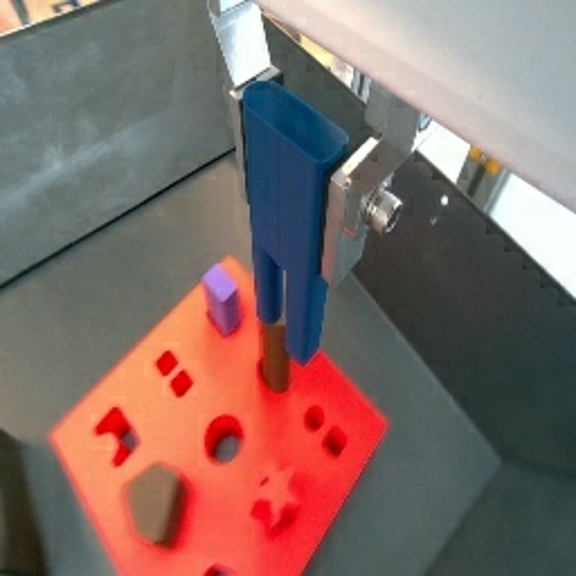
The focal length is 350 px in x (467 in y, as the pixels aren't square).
Query: which one is more distant pixel (154, 262) or pixel (453, 356)
Result: pixel (154, 262)
Query: How far into the scene is pixel (55, 392), counting from the camera in cm?
Result: 39.9 cm
Query: I'd like the distance from the camera to pixel (102, 489). Measure in cm.
Result: 30.8 cm
Query: Relative to pixel (208, 516), how far back does pixel (106, 221) sit in cm?
Result: 20.4 cm
Query: what depth is pixel (124, 379) at
Measure in cm.
Result: 35.4 cm
